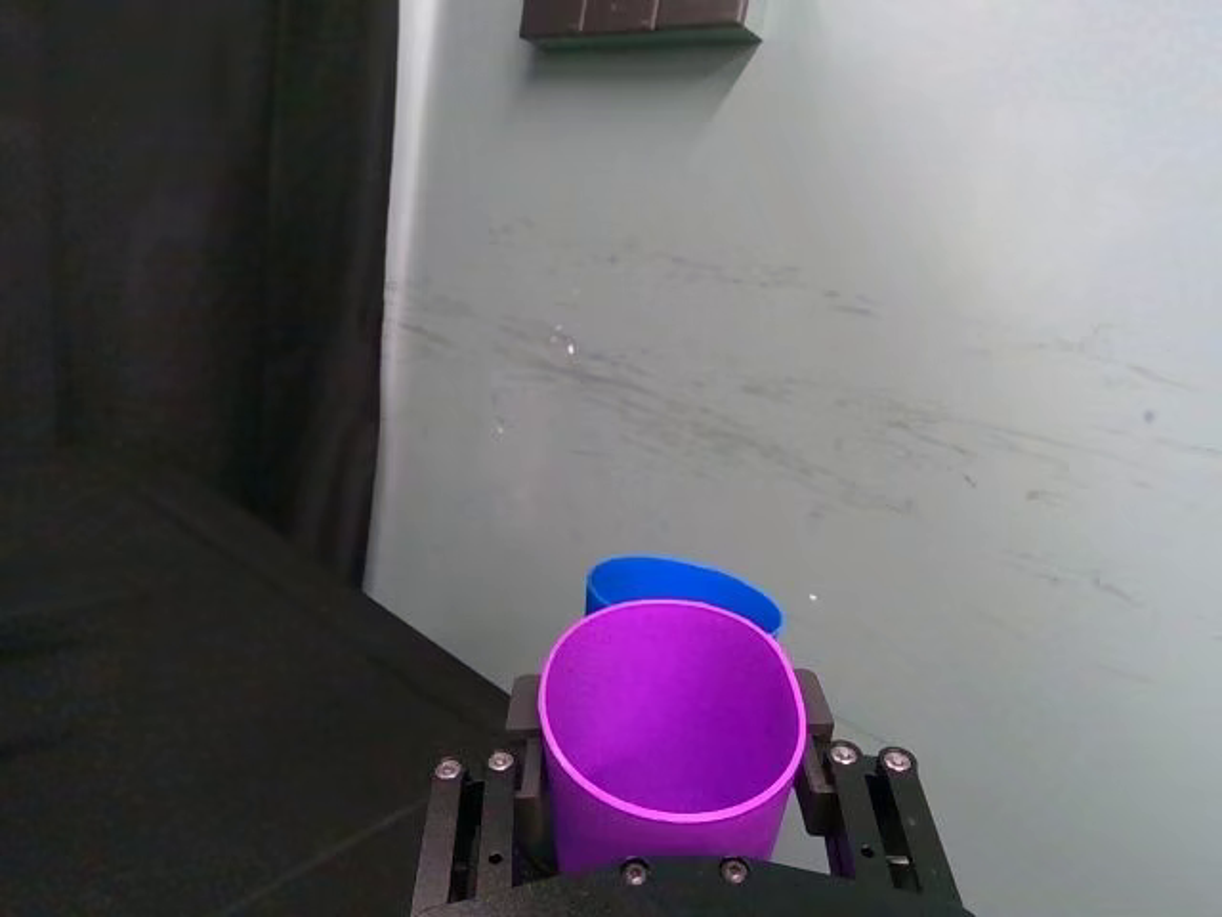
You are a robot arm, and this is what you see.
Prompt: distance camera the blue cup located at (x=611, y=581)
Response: 10.1 inches

